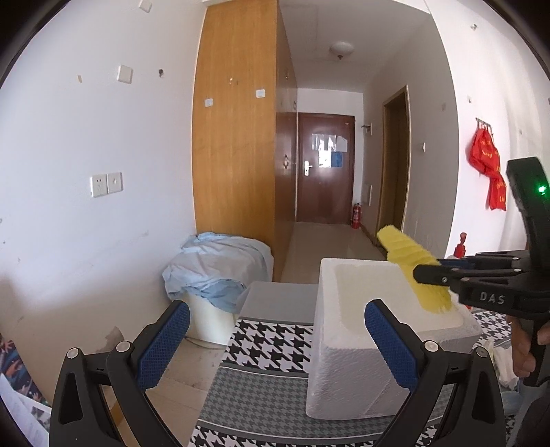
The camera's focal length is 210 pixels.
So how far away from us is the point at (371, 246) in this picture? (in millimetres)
Approximately 2752 mm.
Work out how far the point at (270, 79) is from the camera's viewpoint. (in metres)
Maybe 1.059 m.
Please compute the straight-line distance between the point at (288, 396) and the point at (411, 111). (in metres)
Around 2.315 m, point to point.
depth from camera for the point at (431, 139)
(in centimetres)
The camera is 123.9 cm from the point at (431, 139).
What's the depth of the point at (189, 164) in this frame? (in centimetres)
Roughly 128.1 cm from the viewpoint.
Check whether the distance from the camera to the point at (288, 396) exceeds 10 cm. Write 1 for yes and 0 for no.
1
